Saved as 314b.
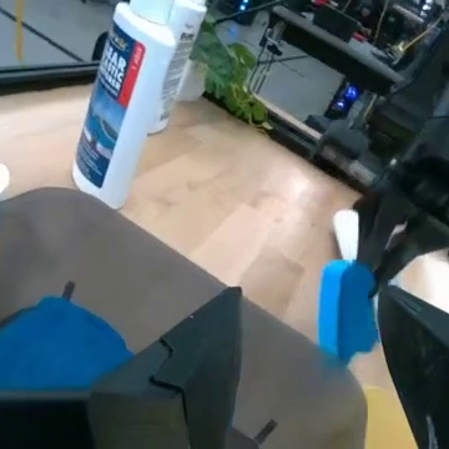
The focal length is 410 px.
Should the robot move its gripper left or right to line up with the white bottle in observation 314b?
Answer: left
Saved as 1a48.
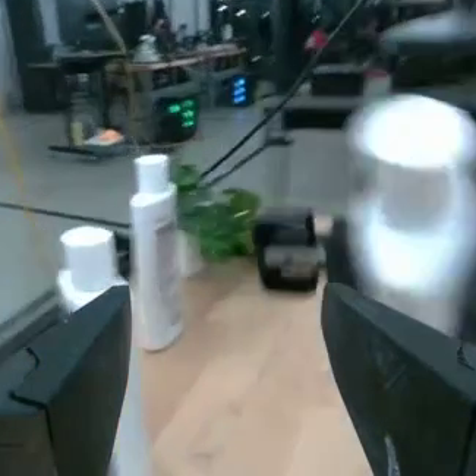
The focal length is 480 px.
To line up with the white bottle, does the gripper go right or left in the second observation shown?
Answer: left
